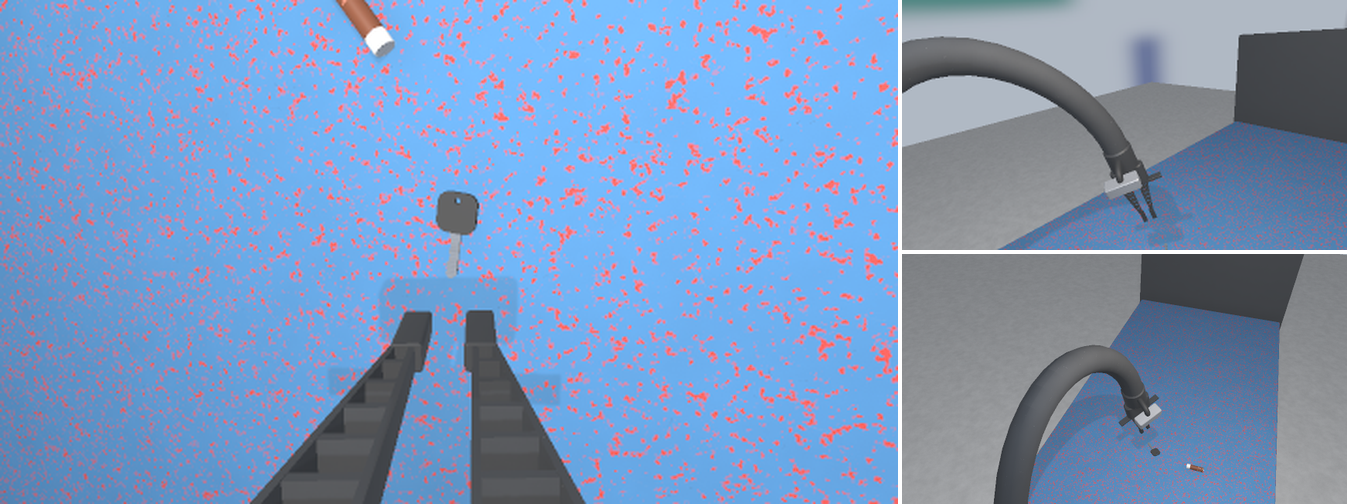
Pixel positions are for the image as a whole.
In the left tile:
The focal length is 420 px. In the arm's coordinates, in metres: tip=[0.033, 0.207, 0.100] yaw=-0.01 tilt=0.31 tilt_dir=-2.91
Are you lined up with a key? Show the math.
Key: pixel (455, 222)
Where the gripper would land: (510, 243)
Offset right in the image ≈ -0.035 m
Offset up in the image ≈ 0.012 m
Image right, in the arm's axes = (cos(yaw), sin(yaw)) = (cos(-0.01), sin(-0.01)) = (1.000, -0.010)
Image up, in the arm's axes = (-sin(yaw), cos(yaw)) = (0.010, 1.000)
Move = offset right × image right + offset up × image up = -0.035 × (1.000, -0.010) + 0.012 × (0.010, 1.000) = (-0.035, 0.012) m
Target = tip + move = (0.033, 0.207) + (-0.035, 0.012) = (-0.002, 0.219) m
Distance to move = √((-0.035)² + 0.012²) = 0.037 m
Lined up (within 0.02 m)? 0.037 ≥ 0.02, so no
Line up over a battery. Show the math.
Battery: pixel (359, 14)
Where the gripper would land: (510, 243)
Offset right in the image ≈ -0.088 m
Offset up in the image ≈ 0.134 m
Image right, in the arm's axes = (cos(yaw), sin(yaw)) = (cos(-0.01), sin(-0.01)) = (1.000, -0.010)
Image up, in the arm's axes = (-sin(yaw), cos(yaw)) = (0.010, 1.000)
Move = offset right × image right + offset up × image up = -0.088 × (1.000, -0.010) + 0.134 × (0.010, 1.000) = (-0.087, 0.135) m
Target = tip + move = (0.033, 0.207) + (-0.087, 0.135) = (-0.054, 0.342) m
Distance to move = √((-0.087)² + 0.135²) = 0.161 m
Lined up to begin with (within 0.02 m)? 0.161 ≥ 0.02, so no
